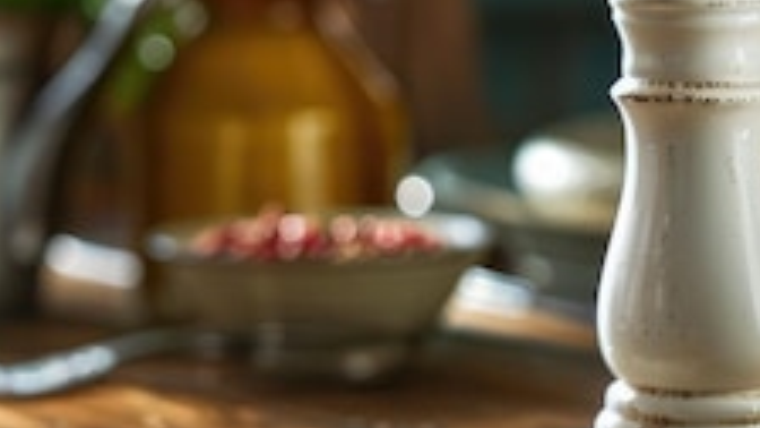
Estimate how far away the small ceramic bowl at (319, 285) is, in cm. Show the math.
Edges: (149, 244), (487, 251)
True size ≈ 15.5 cm
Size in the image = √((487 − 149)² + (251 − 244)²) = 338 px
Focal length ≈ 2770 px
Distance = focal length × true size / size in the image = 2770 × 15.5 / 338 = 127.0 cm
